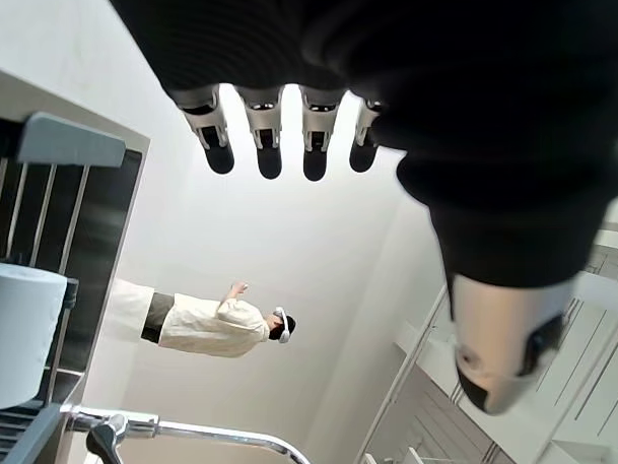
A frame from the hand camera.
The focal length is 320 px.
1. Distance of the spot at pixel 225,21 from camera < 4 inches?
yep
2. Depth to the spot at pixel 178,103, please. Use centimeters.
roughly 12 centimeters
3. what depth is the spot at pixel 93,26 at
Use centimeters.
roughly 22 centimeters
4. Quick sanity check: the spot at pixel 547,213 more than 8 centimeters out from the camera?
nope
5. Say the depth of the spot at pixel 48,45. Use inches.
roughly 7 inches
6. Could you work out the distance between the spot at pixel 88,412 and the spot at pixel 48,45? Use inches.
roughly 20 inches
